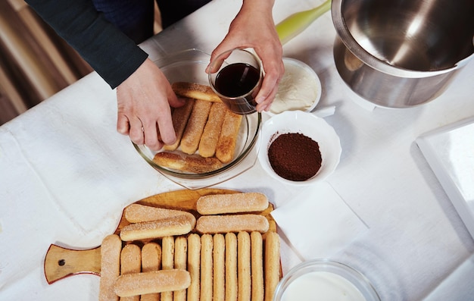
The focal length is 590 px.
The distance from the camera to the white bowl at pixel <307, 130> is 89.3 cm.
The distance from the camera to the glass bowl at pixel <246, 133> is 90.8 cm.
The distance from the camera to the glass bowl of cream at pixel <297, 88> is 93.0 cm.
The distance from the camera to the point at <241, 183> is 91.7 cm.
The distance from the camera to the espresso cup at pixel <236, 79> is 85.0 cm.
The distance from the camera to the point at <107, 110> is 96.2 cm.
